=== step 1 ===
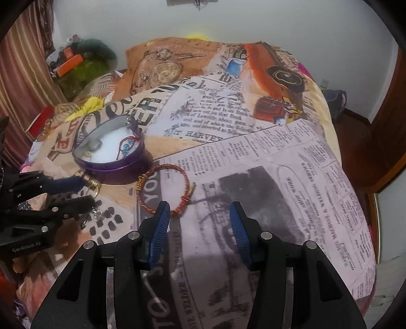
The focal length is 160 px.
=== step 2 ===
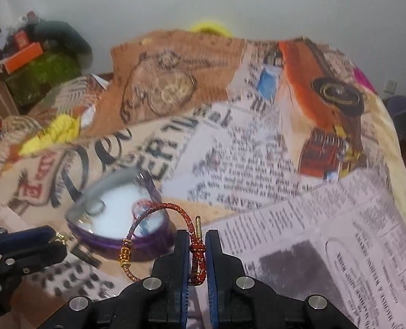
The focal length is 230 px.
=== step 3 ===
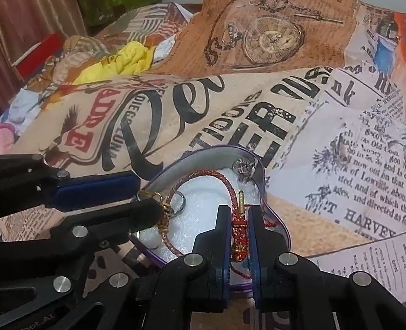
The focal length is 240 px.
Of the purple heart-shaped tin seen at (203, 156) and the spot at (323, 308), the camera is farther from the purple heart-shaped tin seen at (203, 156).
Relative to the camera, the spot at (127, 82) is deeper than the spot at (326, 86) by 11.8 centimeters.
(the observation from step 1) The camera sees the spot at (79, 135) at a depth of 25.3 centimeters.
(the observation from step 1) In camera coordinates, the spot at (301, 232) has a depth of 10.8 centimeters.
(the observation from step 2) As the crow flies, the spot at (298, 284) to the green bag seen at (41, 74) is 172.3 centimeters.
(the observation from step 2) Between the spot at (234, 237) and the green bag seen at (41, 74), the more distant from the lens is the green bag seen at (41, 74).
